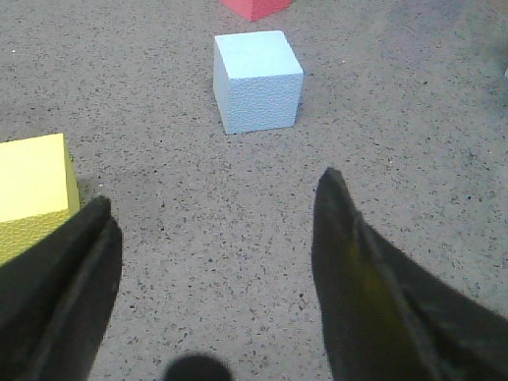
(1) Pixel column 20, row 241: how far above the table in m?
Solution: approx. 0.039 meters
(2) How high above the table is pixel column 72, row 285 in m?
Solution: approx. 0.198 meters
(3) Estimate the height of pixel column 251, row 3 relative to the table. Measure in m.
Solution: approx. 0.023 meters
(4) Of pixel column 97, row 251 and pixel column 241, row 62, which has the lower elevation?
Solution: pixel column 241, row 62
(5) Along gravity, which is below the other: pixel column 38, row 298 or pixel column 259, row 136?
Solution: pixel column 259, row 136
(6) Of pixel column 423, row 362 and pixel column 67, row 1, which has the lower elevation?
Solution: pixel column 67, row 1
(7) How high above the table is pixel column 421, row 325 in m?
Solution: approx. 0.210 meters
